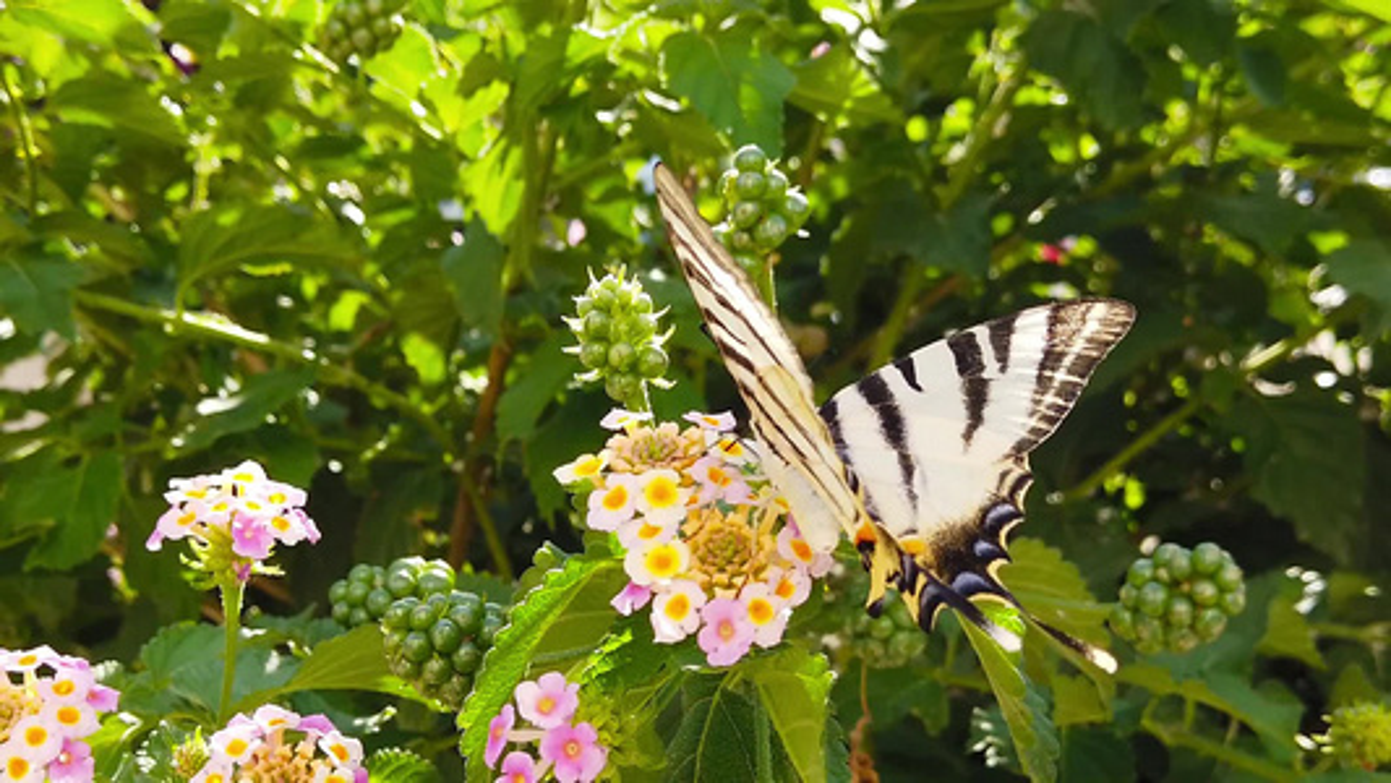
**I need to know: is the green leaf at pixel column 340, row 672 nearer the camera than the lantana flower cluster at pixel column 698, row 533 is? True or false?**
false

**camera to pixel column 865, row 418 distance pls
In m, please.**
about 0.270 meters

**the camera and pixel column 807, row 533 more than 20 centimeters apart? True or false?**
true

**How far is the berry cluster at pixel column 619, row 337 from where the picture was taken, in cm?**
about 25.9 centimeters

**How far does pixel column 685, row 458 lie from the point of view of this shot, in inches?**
about 10.1 inches

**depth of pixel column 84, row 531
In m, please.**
about 0.377 meters

